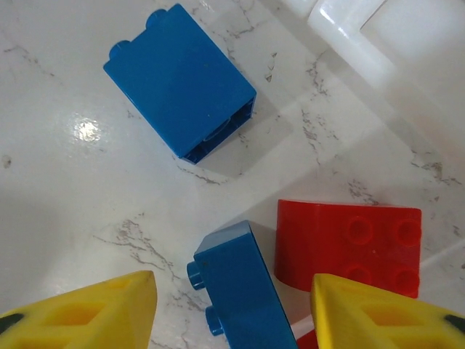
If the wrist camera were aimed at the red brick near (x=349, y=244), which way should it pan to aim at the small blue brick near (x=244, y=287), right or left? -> left
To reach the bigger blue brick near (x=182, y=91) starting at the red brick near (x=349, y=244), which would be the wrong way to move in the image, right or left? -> right
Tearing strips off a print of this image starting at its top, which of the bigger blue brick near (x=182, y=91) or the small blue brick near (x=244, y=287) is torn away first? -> the bigger blue brick
